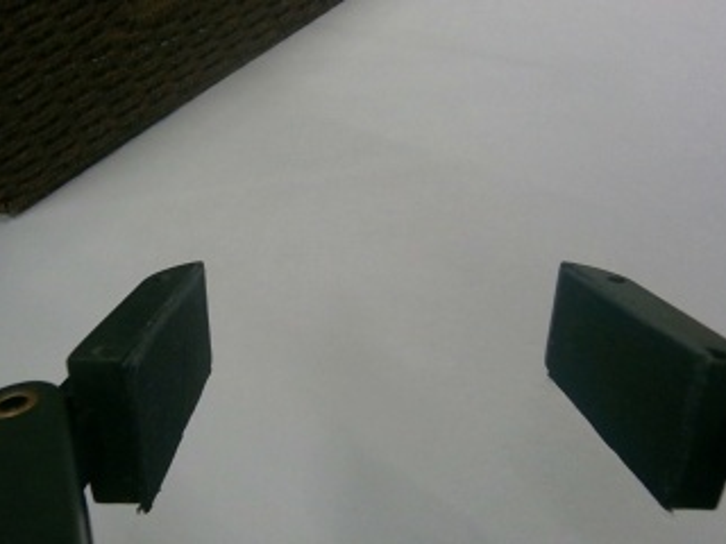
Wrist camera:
Tell me by how much the spot at pixel (305,75) is farther from the camera than the spot at pixel (541,341). (in cm) Roughly is fine. Number only.
Answer: 17
how far between the spot at pixel (541,341) and the spot at pixel (511,236)
(in cm) Roughly is fine. Number only.
Answer: 6
What is the range offset of the spot at pixel (119,261) behind the spot at pixel (457,515)? (in cm) Roughly is fine. Number only.
Answer: 11
Please tell me the depth of the spot at pixel (252,302) as seen from the camera. (in cm) Roughly is fine. Number only.
Answer: 24
Can you tell how far the spot at pixel (479,343) is from the camera? (in cm) Roughly is fine. Number only.
Answer: 21
Please report the distance between the lens and the spot at pixel (511,236). (in cm) Roughly is fine. Number only.
Answer: 24
In the actual world, the spot at pixel (119,261) is how far from the spot at pixel (305,75)? (in cm) Roughly is fine. Number only.
Answer: 20
